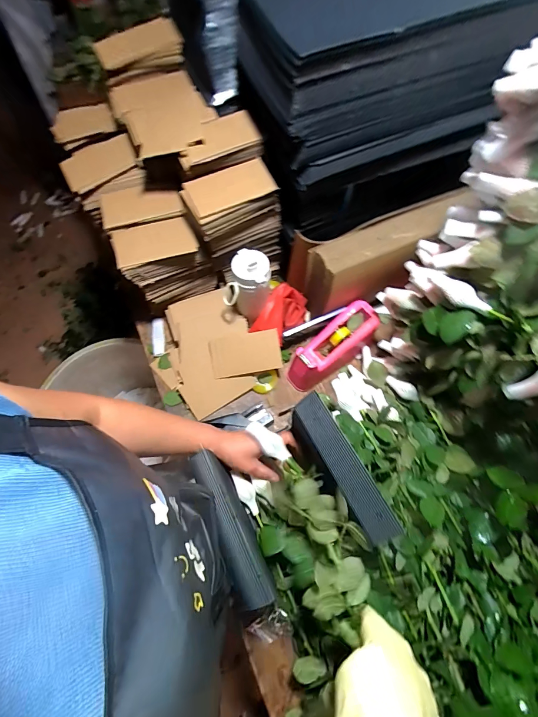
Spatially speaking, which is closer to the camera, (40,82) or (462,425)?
(462,425)

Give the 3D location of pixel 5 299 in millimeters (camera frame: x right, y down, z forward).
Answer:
(-1447, -321, 1848)

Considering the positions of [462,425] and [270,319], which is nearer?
[462,425]

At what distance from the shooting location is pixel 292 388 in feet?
2.421

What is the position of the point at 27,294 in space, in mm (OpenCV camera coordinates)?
(-1300, -347, 1813)

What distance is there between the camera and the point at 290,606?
533mm

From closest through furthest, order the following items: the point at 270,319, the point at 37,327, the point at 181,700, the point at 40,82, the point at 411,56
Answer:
the point at 181,700
the point at 411,56
the point at 270,319
the point at 40,82
the point at 37,327

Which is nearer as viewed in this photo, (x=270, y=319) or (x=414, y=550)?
(x=414, y=550)

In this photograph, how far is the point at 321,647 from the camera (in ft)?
1.632

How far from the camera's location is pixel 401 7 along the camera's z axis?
0.851 meters

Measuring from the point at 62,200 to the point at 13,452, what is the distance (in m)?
2.310

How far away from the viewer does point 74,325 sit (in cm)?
167.4

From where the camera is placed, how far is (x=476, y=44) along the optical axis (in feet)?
1.405

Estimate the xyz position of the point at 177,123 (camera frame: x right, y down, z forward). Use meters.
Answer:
(-0.197, -0.507, 0.727)

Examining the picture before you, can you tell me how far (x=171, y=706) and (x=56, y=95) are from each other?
6.175 feet

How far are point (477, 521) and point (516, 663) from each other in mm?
161

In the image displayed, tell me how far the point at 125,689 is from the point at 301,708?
1.550 feet

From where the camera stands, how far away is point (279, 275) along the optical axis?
2.630 feet

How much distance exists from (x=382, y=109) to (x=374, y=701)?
0.693 metres

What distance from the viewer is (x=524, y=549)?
52.5 centimetres

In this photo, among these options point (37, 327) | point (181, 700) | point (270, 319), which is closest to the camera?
point (181, 700)

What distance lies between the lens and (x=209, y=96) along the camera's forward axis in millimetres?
621

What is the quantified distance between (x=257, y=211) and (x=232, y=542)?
53.2 cm
